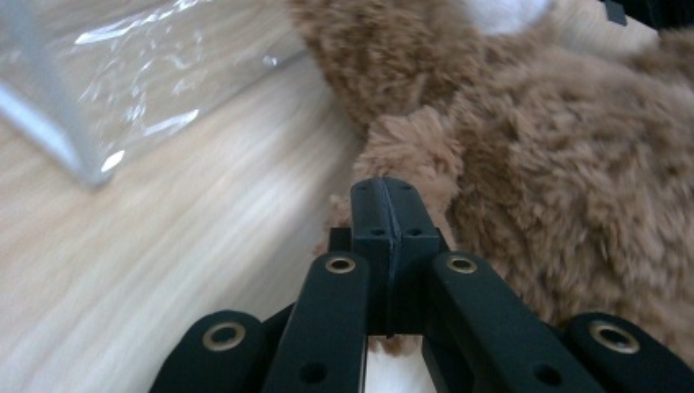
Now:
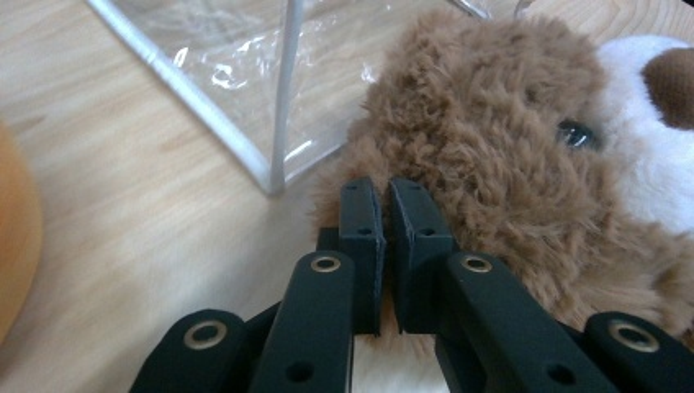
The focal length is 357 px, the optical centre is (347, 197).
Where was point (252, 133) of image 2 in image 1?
[75, 131]
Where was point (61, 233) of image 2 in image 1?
out of view
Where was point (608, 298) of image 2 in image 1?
hidden
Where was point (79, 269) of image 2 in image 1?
out of view
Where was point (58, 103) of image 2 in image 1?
out of view
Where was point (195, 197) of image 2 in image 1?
[2, 203]
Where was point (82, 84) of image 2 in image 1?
out of view
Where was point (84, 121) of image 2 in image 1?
out of view
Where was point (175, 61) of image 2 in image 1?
out of view
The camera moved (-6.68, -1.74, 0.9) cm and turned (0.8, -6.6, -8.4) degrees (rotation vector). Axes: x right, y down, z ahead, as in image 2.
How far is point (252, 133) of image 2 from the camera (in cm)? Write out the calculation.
Match in image 1: (75, 131)
Lens distortion: small
Without the rotation = (75, 131) rotated by (-0.8, 6.6, 8.4) degrees = (146, 108)
Disparity in x = 146 − 252 = -106 px
Pixels from centre = 146 − 347 = -201 px
Depth = (focal length × move right − pixels from centre × move ahead) / disparity = (357 × (-6.68) − (-201) × 0.9) / (-106) = (-2384.76 − (-180.9)) / (-106) = -2203.86 / (-106) = 20.8 cm
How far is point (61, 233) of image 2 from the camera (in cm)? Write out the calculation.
Match in image 1: out of view, so can't triangulate
Depth ≈ 15.8 cm
